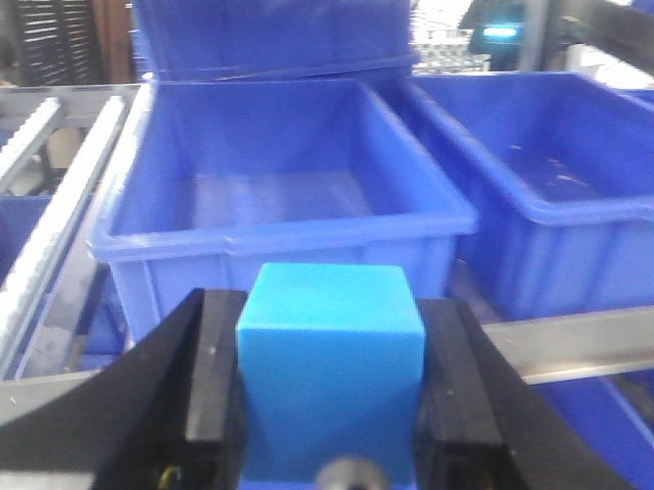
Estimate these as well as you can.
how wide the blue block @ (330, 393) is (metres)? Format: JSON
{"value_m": 0.034}

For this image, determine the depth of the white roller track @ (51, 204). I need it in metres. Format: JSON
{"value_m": 0.799}

